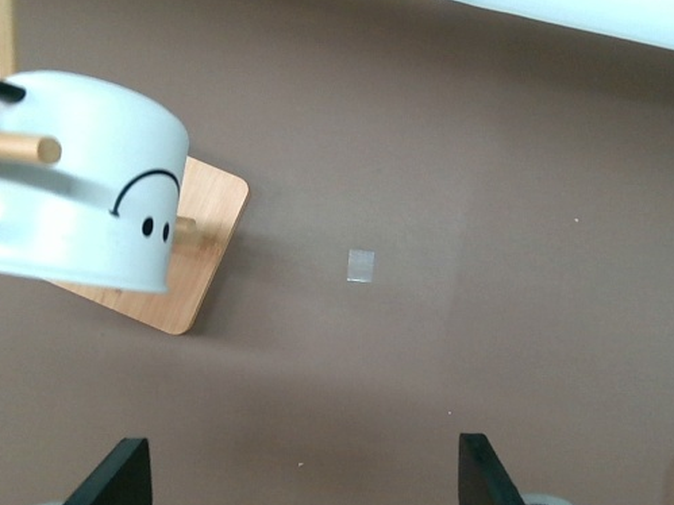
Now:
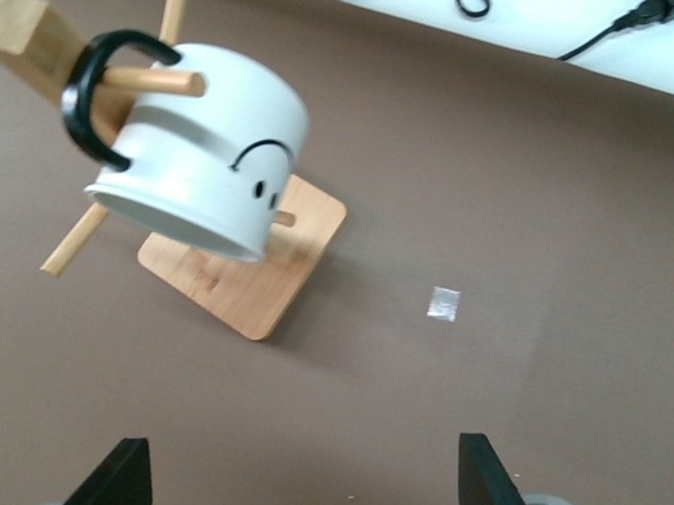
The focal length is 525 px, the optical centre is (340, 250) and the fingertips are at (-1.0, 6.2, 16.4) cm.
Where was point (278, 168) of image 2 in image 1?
[164, 198]
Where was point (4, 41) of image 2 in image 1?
out of view
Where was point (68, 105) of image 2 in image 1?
out of view
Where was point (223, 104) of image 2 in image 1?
[86, 146]
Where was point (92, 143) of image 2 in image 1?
out of view
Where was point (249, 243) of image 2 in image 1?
[150, 285]
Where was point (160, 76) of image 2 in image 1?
[1, 140]
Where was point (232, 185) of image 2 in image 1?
[117, 231]
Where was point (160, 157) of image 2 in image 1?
[25, 216]
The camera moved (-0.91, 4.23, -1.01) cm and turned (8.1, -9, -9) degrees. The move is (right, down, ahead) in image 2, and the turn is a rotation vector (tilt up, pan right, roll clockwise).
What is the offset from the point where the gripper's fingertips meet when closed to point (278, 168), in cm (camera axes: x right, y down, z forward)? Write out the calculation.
Match in image 1: (164, 198)
Lens distortion: small
With the camera's turn undone = (164, 198) rotated by (-8.1, 9, 9) degrees = (257, 253)
Shift in y = 253 - 168 = 85 px
Pixels from centre = 253 - 250 = 3 px
Depth = (focal length * move down - pixels from centre * move ahead) / shift = (525 * 4.23 - 3 * (-1.01)) / 85 = (2220.75 - (-3.03)) / 85 = 2223.78 / 85 = 26.2 cm
Right of the camera = (x - centre x) * depth / focal length = (278 - 340) * 26.2 / 525 = -3.1 cm
Down from the camera = (y - centre y) * depth / focal length = (168 - 250) * 26.2 / 525 = -4.1 cm
From the fingertips = (right, down, depth) - fingertips = (-3.1, -4.1, 26.2) - (-1.0, 6.2, 16.4) = (-2.1, -10.3, 9.8) cm
Between the fingers? no
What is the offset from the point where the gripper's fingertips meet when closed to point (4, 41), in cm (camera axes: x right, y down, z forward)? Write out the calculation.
Match in image 1: out of view, so can't triangulate
Depth by eye: about 20.5 cm
Right of the camera: about -13.3 cm
Down from the camera: about -8.3 cm
From the fingertips = (right, down, depth) - fingertips = (-13.3, -8.3, 20.5) - (-1.0, 6.2, 16.4) = (-12.3, -14.5, 4.1) cm
Between the fingers? no
